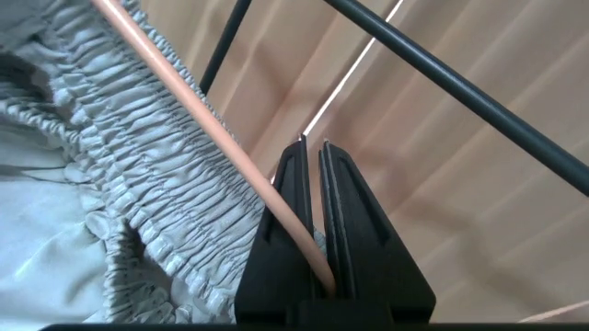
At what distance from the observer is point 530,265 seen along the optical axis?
1.752ft

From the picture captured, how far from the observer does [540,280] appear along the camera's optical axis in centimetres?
53.4

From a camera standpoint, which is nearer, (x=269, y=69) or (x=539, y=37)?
(x=539, y=37)

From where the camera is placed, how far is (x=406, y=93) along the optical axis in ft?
1.745

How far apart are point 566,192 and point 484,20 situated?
306mm

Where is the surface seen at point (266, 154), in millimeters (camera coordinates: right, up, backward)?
(-64, 34, -748)

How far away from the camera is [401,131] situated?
0.562 meters

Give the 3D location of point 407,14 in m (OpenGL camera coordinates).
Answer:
(0.190, 0.255, -0.491)

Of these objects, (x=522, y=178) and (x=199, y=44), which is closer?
(x=522, y=178)

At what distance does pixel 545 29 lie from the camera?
42.1 cm

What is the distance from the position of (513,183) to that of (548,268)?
169 millimetres

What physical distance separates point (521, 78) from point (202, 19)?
610 mm

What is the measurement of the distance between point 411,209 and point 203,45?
0.572 m

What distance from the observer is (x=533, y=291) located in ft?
1.788

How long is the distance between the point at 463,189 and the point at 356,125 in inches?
9.02

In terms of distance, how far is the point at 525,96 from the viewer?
456 mm

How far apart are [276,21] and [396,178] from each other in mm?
394

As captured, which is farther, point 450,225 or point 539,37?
point 450,225

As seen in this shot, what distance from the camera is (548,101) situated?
1.461ft

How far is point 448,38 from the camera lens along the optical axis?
0.472 meters

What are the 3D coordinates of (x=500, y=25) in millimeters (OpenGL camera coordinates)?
(311, 214, -442)
